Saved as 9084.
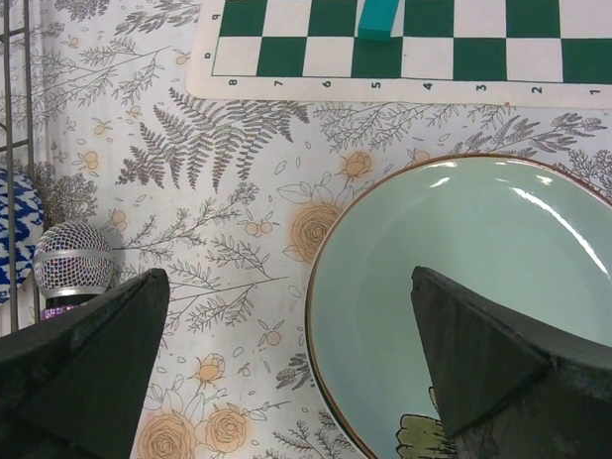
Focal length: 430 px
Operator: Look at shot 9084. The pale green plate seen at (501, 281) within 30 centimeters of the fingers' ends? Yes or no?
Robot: Yes
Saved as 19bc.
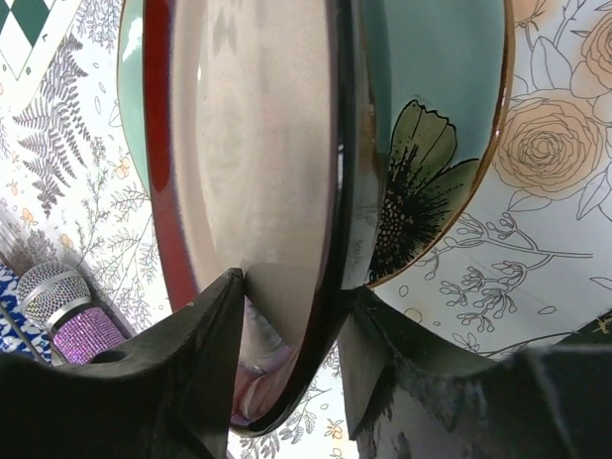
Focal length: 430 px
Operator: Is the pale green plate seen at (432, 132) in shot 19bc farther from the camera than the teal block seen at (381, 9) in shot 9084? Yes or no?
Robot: No
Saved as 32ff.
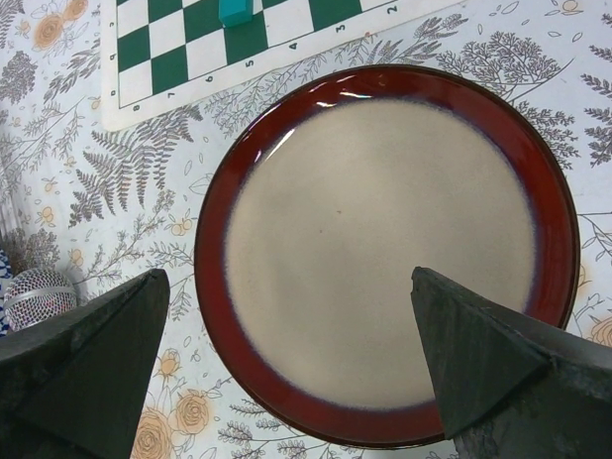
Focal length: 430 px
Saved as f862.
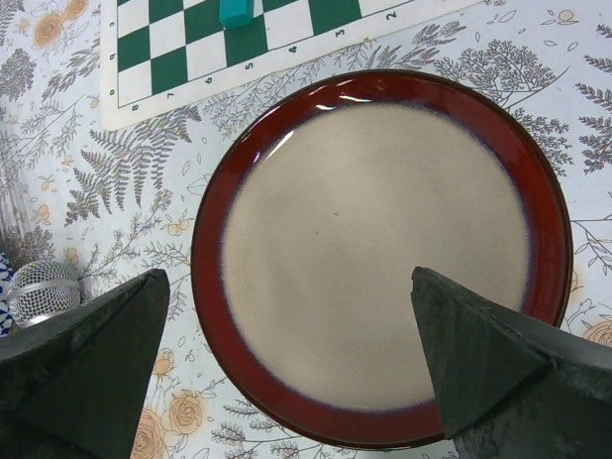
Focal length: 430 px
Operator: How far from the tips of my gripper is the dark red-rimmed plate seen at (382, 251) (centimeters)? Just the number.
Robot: 10.6
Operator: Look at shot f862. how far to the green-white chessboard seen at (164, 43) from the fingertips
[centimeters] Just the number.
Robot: 31.0
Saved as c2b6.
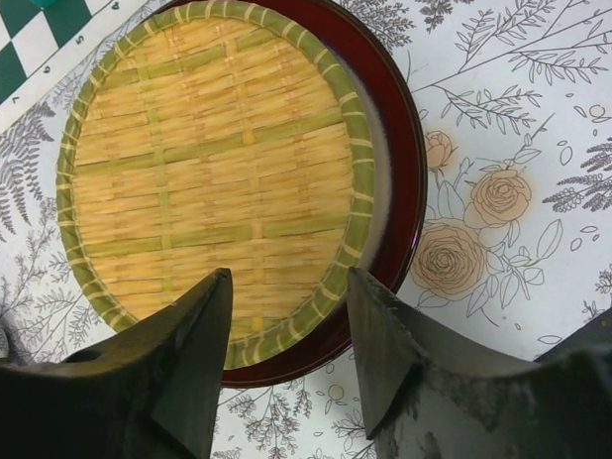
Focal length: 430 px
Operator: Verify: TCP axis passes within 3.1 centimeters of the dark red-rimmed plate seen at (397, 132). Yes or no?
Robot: No
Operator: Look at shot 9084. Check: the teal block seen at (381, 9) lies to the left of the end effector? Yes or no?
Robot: No
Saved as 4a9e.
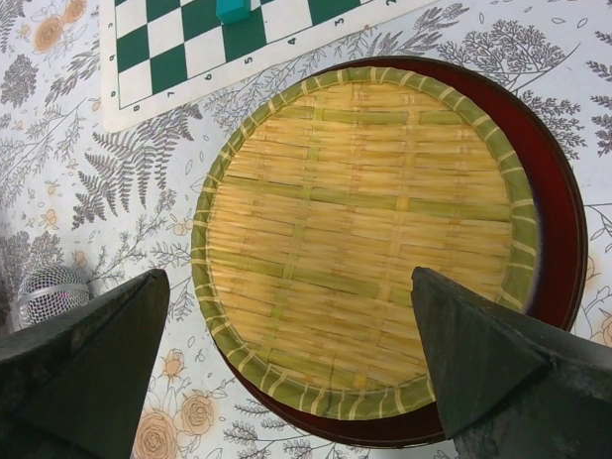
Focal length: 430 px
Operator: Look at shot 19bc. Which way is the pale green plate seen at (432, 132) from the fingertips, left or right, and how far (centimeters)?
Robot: right by 5.0
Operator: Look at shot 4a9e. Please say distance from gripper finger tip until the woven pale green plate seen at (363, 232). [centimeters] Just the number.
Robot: 8.7
